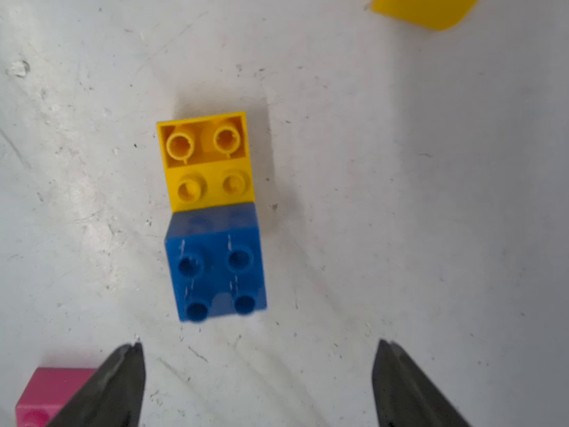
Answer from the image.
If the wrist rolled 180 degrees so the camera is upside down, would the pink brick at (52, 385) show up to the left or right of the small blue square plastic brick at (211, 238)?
right
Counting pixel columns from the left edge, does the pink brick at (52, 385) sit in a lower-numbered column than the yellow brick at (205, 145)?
yes
